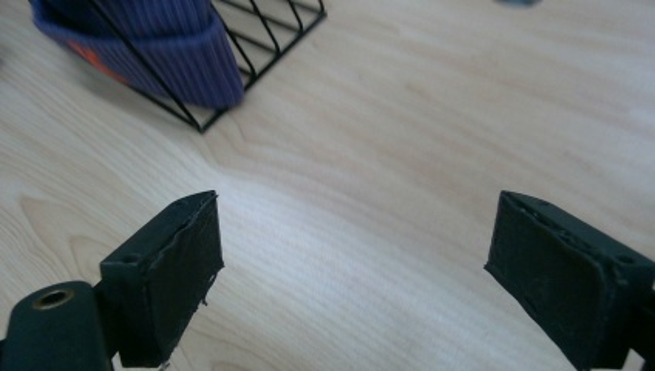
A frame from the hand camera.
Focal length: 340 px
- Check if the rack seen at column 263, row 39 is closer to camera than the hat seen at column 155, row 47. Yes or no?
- No
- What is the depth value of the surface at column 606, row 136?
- About 22.2 centimetres.
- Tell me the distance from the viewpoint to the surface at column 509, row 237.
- It's about 8.5 centimetres away.
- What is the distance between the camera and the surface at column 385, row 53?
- Its depth is about 27.3 centimetres.
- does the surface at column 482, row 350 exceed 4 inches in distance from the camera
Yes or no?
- Yes
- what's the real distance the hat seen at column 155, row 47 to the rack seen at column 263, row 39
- My estimate is 10.5 centimetres.
